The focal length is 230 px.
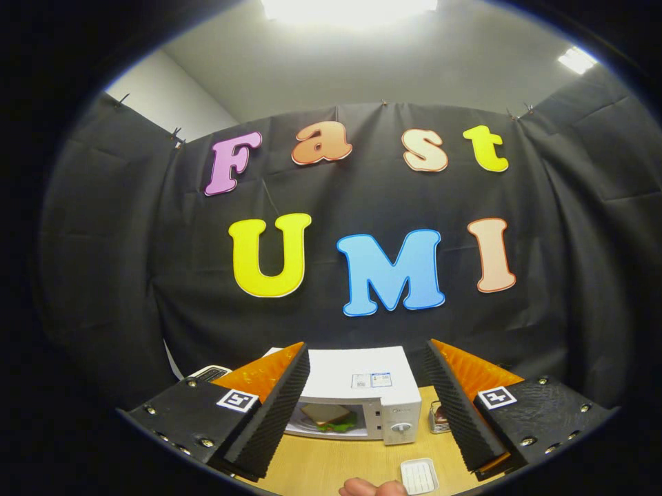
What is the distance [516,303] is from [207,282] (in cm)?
118.9

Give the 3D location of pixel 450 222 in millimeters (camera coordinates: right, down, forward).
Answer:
(416, -104, 689)

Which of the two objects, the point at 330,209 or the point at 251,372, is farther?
the point at 330,209

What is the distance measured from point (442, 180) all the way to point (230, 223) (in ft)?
2.665

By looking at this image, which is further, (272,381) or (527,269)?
(527,269)

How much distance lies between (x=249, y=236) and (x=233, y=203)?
0.575 feet

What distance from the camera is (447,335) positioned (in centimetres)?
63.1

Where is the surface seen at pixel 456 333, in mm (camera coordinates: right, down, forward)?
(427, 344, 626)

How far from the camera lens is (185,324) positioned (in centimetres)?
74.4

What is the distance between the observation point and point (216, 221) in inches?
30.92

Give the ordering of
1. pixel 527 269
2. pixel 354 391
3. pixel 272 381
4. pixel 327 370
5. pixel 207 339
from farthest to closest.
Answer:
pixel 207 339
pixel 527 269
pixel 327 370
pixel 354 391
pixel 272 381

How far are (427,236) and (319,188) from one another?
41.9 cm

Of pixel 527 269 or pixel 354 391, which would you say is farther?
pixel 527 269

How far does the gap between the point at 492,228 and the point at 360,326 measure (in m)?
0.632

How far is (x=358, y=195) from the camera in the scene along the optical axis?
737 mm

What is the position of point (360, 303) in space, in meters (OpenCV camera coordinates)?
(0.092, 0.205, 0.692)

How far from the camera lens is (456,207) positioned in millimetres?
690

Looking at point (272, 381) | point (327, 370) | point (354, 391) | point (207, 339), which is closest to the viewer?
point (272, 381)

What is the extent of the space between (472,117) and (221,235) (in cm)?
124.3

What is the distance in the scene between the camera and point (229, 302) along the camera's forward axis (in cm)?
73.5

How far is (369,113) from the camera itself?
2.551 ft

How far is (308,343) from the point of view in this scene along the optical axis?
694mm

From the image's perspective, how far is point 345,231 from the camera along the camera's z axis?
728mm
